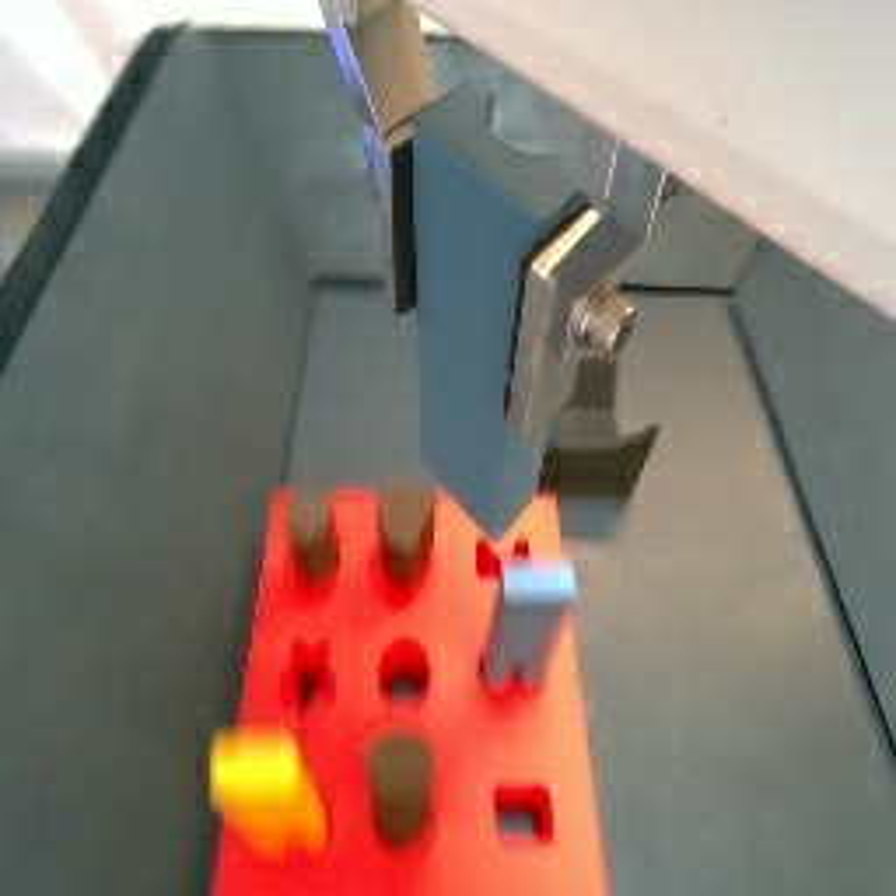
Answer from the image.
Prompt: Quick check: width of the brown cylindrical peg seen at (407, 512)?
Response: roughly 4 cm

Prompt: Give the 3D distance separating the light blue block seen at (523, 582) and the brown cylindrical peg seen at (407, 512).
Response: roughly 11 cm

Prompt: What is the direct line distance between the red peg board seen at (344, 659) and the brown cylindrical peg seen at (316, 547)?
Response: roughly 6 cm

